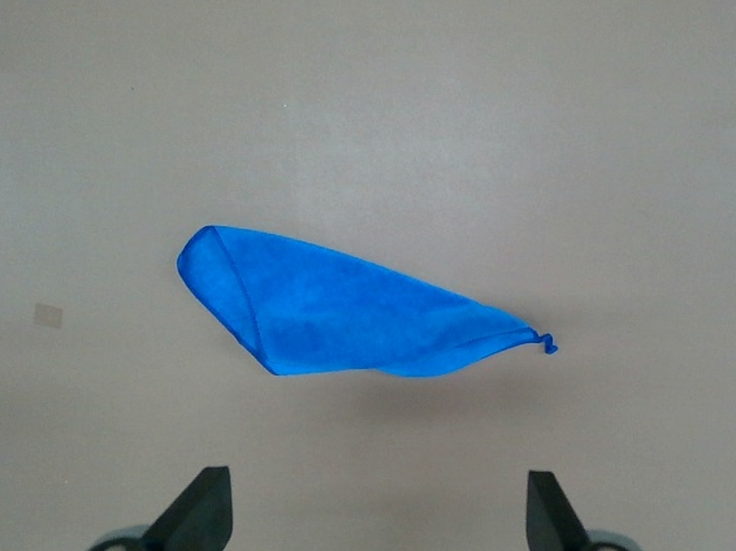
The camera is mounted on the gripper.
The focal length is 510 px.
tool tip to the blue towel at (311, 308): 38.9cm
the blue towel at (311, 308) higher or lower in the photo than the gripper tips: higher
